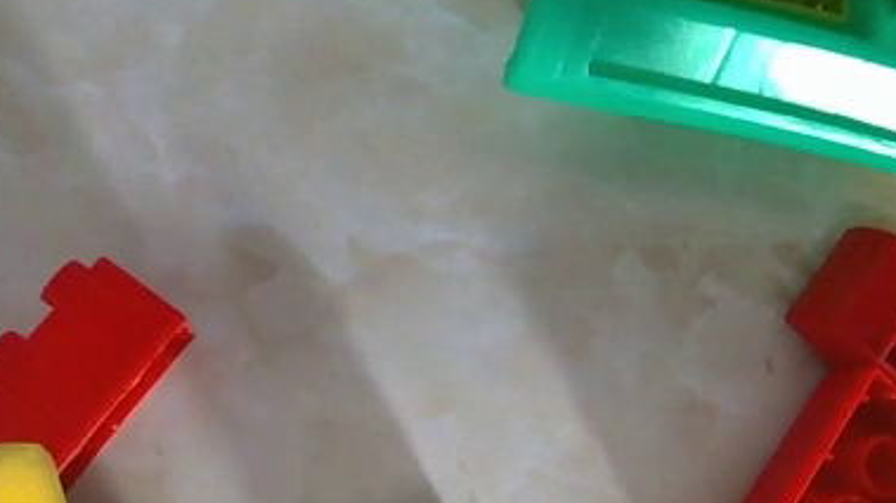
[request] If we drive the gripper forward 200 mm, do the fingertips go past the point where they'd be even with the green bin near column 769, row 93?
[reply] Yes
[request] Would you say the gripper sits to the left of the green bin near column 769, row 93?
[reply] Yes
